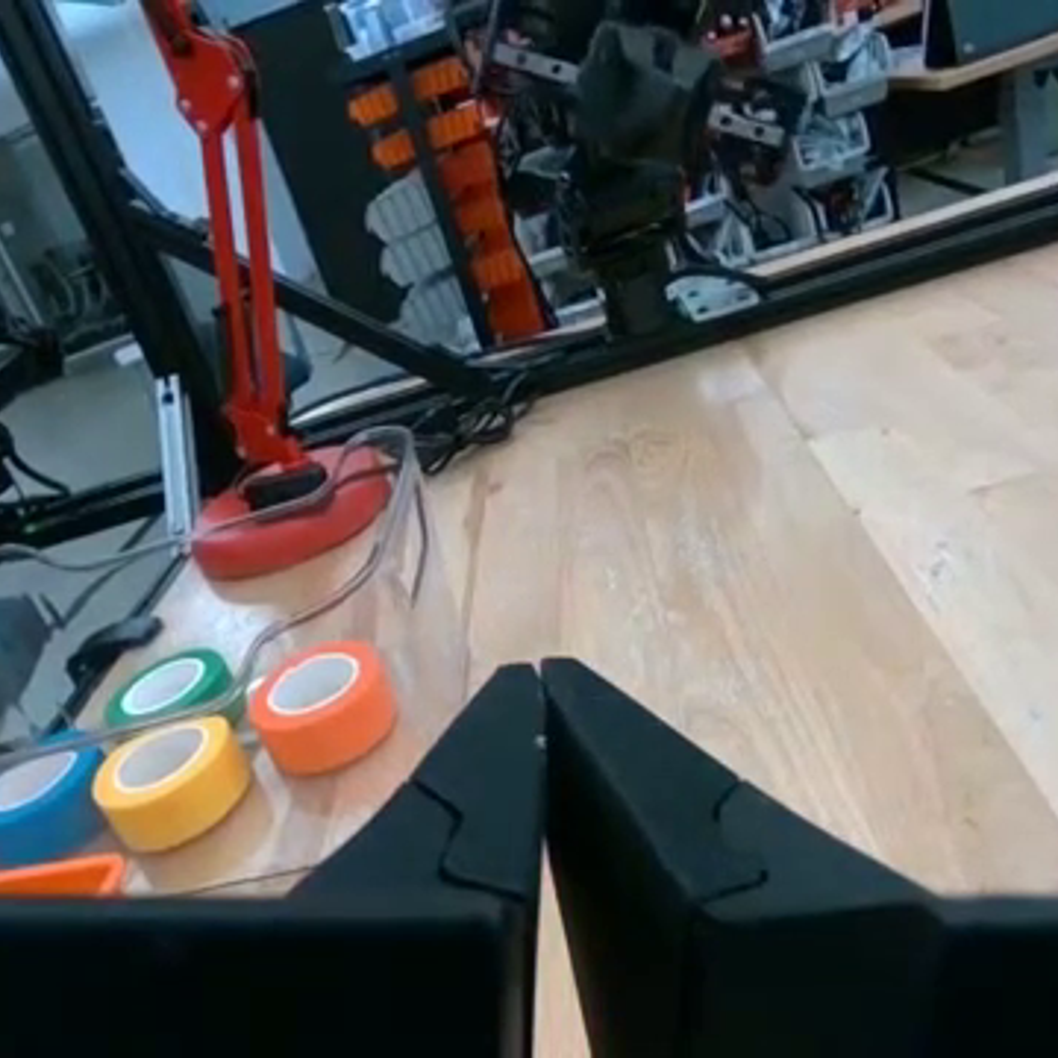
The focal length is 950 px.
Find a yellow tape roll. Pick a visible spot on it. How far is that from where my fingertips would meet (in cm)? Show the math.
Where the fingertips would meet: pixel (534, 697), depth ~ 10.9 cm
Yellow tape roll: pixel (174, 777), depth ~ 39.0 cm
Ahead = object depth - fingertip depth = 39.0 - 10.9 = 28.1 cm
Right of the fingertips ~ -12.0 cm
Down from the fingertips ~ 8.1 cm
Distance = sqrt(ahead**2 + right**2 + down**2) = sqrt(28.1**2 + (-12.0)**2 + 8.1**2) = 31.6 cm
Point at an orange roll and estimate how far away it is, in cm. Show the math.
Location: (324, 709)
Edge pixels: (263, 738), (386, 677)
Size in the image = sqrt((386 - 263)**2 + (738 - 677)**2) = 137 px
True size ~ 5.9 cm
Depth = focal length * true size / size in the image = 950 * 5.9 / 137 = 40.9 cm
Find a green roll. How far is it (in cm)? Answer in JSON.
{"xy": [186, 677], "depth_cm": 47.0}
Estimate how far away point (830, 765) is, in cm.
30.8
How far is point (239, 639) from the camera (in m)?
0.546
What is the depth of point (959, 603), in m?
0.356
